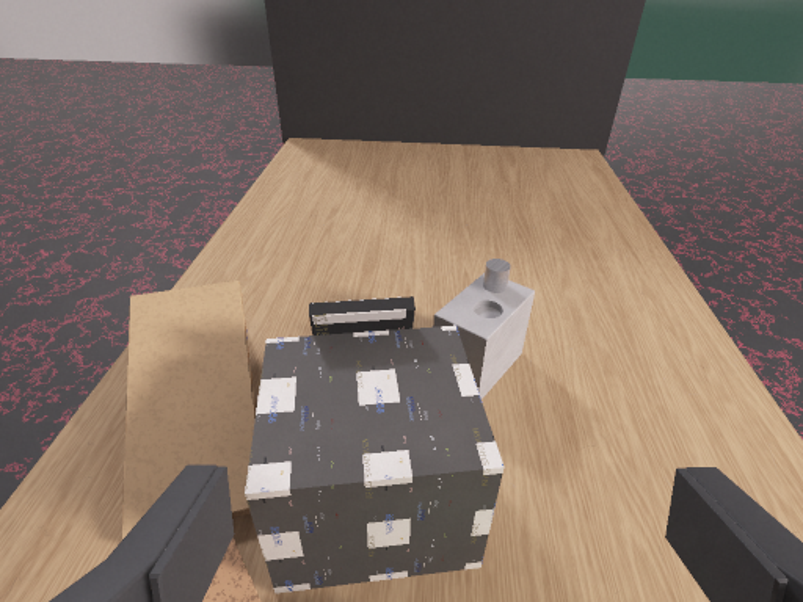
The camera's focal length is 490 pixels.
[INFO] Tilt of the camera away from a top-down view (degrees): 53
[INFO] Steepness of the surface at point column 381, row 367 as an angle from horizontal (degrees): 0
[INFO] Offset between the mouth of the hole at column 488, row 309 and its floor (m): 0.006
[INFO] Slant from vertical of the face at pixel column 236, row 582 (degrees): 90
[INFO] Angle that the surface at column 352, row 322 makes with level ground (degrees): 72
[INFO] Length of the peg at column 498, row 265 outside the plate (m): 0.018
